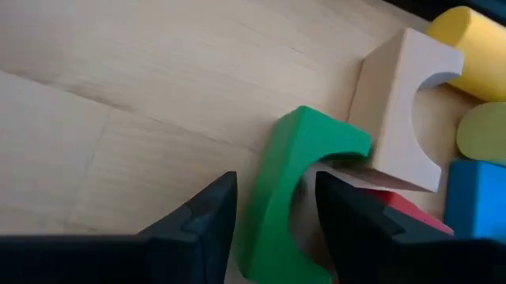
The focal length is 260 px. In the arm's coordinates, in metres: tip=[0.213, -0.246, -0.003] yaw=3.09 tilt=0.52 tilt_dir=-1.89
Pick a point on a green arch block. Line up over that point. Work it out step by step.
Green arch block: pixel (285, 196)
Going straight down, the gripper lands at: (277, 184)
Gap right in the image ≈ -0.001 m
Gap up in the image ≈ -0.004 m
Image right, in the arm's axes = (cos(yaw), sin(yaw)) = (cos(3.09), sin(3.09)) = (-0.999, 0.052)
Image up, in the arm's axes = (-sin(yaw), cos(yaw)) = (-0.052, -0.999)
Move = gap right × image right + gap up × image up = -0.001 × (-0.999, 0.052) + (-0.004) × (-0.052, -0.999) = (0.001, 0.004) m
Goal = tip + move = (0.213, -0.246) + (0.001, 0.004) = (0.214, -0.242) m
Distance to move = √(0.001² + 0.004²) = 0.004 m
Lined up before the move (within 0.02 m)? 0.004 < 0.02, so yes
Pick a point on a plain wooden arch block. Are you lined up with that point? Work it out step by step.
Plain wooden arch block: pixel (399, 102)
Going straight down, the gripper lands at: (277, 184)
Gap right in the image ≈ 0.049 m
Gap up in the image ≈ 0.034 m
Image right, in the arm's axes = (cos(yaw), sin(yaw)) = (cos(3.09), sin(3.09)) = (-0.999, 0.052)
Image up, in the arm's axes = (-sin(yaw), cos(yaw)) = (-0.052, -0.999)
Move = gap right × image right + gap up × image up = 0.049 × (-0.999, 0.052) + 0.034 × (-0.052, -0.999) = (-0.051, -0.031) m
Goal = tip + move = (0.213, -0.246) + (-0.051, -0.031) = (0.162, -0.277) m
Distance to move = √((-0.051)² + (-0.031)²) = 0.060 m
Lined up (within 0.02 m)? 0.060 ≥ 0.02, so no
